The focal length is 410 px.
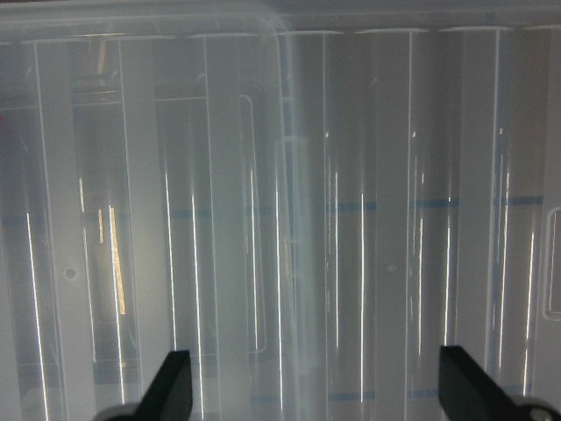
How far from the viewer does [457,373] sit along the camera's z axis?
0.424 ft

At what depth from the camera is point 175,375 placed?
0.415ft

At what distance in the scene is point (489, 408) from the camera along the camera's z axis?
0.110 m

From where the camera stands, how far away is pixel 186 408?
0.138m

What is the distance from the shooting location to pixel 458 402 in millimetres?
129

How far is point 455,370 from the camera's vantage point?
131mm

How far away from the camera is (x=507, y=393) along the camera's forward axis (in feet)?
0.931

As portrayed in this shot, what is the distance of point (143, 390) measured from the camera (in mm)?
280
